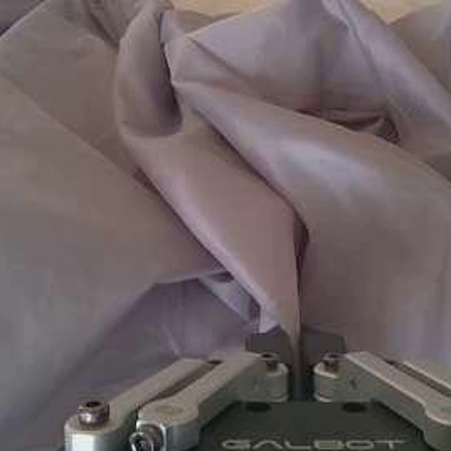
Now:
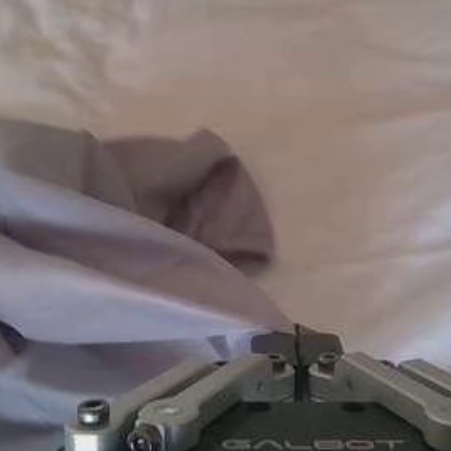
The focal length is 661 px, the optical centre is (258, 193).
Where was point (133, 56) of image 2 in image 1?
out of view
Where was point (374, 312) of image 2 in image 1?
out of view
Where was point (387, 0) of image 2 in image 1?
out of view
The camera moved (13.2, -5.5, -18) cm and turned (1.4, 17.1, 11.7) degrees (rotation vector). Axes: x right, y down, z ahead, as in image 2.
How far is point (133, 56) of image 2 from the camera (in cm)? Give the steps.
Match in image 1: out of view, so can't triangulate
Depth ≈ 83.7 cm
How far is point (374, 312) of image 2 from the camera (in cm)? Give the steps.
Match in image 1: out of view, so can't triangulate
Depth ≈ 44.6 cm
